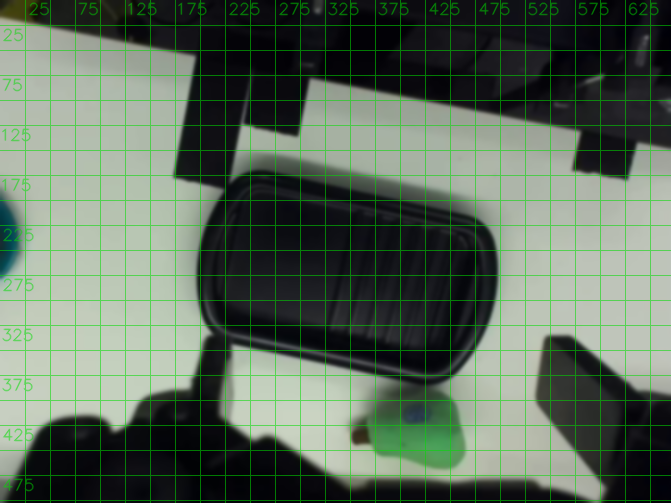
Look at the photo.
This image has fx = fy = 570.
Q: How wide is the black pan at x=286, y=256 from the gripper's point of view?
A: 0.158 metres
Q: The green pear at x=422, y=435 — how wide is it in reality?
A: 0.084 metres
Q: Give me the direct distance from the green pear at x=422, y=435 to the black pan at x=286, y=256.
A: 0.197 metres
